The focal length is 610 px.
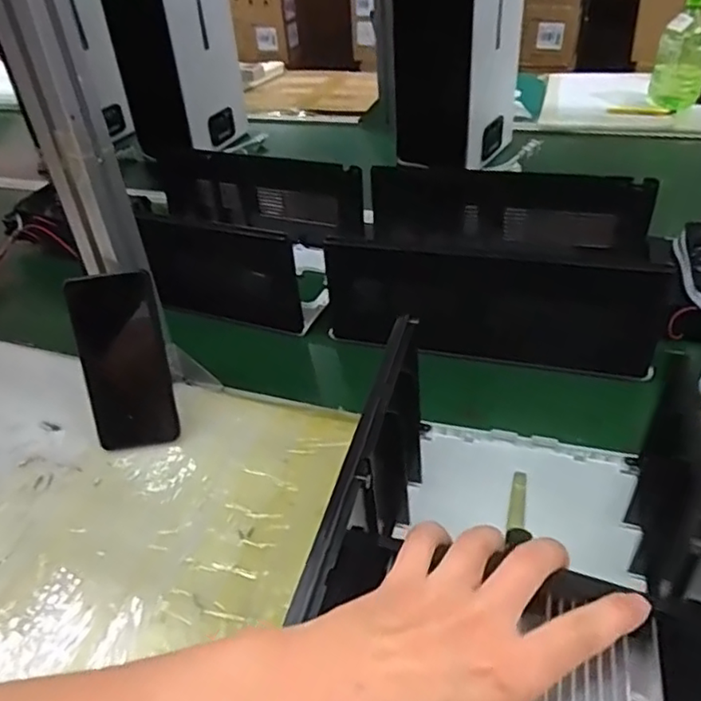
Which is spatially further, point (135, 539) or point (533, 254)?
point (533, 254)

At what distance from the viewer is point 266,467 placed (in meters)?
0.556

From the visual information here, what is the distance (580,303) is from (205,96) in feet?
2.727

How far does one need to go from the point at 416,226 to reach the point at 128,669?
649 mm

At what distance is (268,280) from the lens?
2.219ft

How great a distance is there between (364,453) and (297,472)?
0.190m

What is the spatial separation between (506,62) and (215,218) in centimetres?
54.6

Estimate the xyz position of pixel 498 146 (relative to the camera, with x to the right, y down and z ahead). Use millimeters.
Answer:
(263, -364, 1087)

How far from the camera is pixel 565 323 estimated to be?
624 millimetres

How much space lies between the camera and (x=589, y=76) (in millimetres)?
1397

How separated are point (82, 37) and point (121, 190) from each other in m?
0.811

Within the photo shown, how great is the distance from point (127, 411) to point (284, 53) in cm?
244.9

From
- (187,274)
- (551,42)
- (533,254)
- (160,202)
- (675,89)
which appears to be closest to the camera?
(187,274)

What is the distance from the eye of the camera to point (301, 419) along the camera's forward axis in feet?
2.017

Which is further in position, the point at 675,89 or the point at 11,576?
the point at 675,89

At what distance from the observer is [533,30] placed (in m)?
2.270

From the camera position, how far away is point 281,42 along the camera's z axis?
101.51 inches

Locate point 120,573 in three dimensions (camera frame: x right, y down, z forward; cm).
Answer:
(-18.0, 17.4, 48.3)

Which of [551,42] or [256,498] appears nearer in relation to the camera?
[256,498]

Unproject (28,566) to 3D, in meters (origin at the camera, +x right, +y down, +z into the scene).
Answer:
(-0.258, 0.173, 0.493)

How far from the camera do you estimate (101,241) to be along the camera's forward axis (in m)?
0.527

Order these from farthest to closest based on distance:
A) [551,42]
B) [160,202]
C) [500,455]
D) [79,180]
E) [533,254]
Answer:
[551,42] > [160,202] > [533,254] > [500,455] > [79,180]

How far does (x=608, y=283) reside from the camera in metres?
0.607
